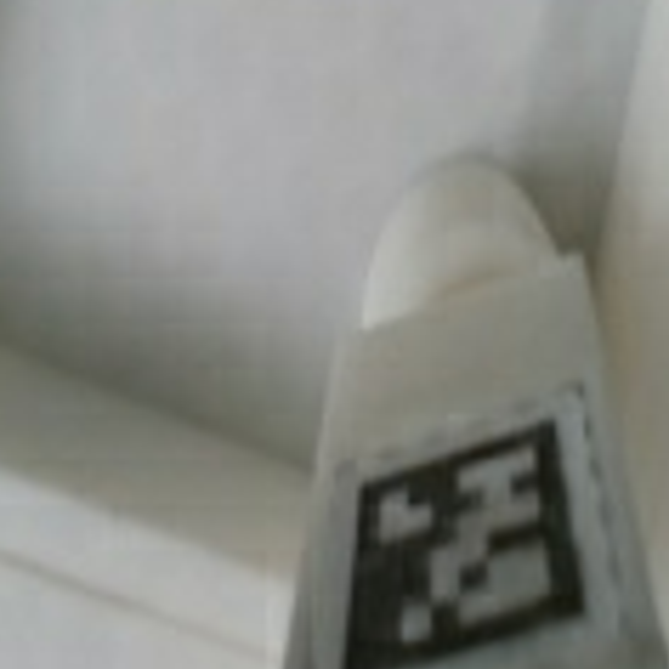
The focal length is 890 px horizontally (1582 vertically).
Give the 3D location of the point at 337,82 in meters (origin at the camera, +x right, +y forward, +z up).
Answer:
(0.000, 0.138, 0.022)

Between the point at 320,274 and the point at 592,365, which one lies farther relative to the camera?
the point at 320,274

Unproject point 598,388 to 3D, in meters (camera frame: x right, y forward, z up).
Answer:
(0.026, 0.087, -0.003)

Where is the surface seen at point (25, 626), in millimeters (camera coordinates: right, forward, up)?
(-42, 126, -22)

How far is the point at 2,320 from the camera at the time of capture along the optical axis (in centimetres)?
14.4

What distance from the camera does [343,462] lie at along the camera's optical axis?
9.2cm

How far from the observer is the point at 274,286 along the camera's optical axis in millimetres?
143

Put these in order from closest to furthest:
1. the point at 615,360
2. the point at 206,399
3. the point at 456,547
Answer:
the point at 456,547 → the point at 615,360 → the point at 206,399

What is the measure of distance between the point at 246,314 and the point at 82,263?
0.025 metres

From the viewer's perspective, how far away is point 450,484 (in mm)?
84

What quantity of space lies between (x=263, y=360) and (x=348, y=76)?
2.9 cm

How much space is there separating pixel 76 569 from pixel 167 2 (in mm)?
48

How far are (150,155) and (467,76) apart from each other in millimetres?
49

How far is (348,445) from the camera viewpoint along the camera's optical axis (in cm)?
9.4

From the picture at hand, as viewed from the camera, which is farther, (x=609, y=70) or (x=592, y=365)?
(x=609, y=70)

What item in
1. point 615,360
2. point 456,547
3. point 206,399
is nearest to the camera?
point 456,547

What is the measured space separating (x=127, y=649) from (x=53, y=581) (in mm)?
11

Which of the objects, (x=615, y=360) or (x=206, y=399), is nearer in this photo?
(x=615, y=360)

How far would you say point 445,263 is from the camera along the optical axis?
0.115 m

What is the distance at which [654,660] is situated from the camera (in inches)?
2.48

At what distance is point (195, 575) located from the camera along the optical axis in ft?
0.407

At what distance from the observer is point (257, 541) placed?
129 mm
